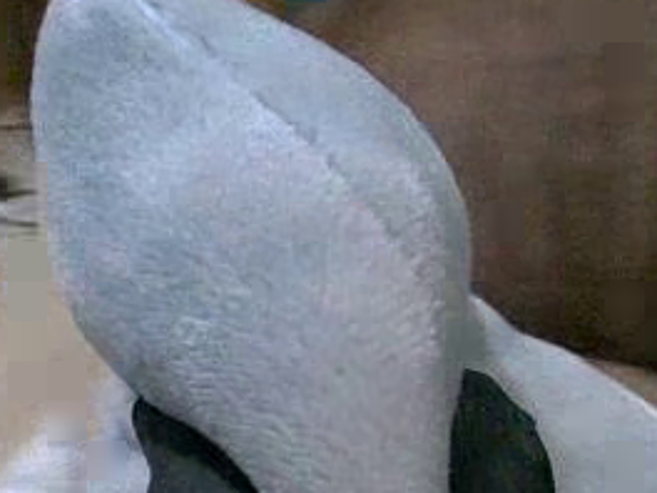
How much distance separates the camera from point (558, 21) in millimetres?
747 mm
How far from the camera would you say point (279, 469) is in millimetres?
64 mm
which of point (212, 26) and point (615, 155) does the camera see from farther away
point (615, 155)
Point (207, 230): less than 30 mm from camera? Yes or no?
no
